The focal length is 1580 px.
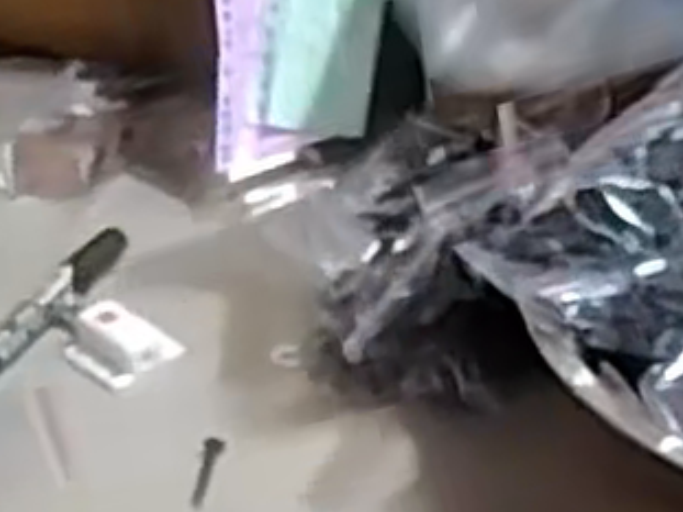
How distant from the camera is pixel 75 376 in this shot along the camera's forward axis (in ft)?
2.036

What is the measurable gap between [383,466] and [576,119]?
0.601 feet

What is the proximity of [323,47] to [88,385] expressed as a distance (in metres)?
0.212

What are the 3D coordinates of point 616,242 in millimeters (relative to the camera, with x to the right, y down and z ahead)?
(91, -4, 523)

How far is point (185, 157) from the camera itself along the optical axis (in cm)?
75.0

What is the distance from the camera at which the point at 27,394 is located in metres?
0.612

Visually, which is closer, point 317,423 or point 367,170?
point 317,423

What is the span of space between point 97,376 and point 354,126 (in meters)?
0.181

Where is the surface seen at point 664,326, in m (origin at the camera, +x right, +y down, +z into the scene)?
(0.100, 0.022, 0.486)

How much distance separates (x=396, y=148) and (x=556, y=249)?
0.624 ft

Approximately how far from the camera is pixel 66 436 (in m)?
0.592

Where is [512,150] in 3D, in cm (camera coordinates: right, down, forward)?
(6.7, -4.1, 61.8)

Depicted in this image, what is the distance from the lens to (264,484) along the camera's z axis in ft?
1.848

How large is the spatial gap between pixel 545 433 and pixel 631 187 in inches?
3.84

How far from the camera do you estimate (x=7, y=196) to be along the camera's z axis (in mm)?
737

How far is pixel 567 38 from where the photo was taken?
0.561 meters

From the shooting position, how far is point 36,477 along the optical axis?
57.3 cm

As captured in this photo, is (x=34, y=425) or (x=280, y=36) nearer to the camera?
(x=34, y=425)

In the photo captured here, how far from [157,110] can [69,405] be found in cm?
21.3

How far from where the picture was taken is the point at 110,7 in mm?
864
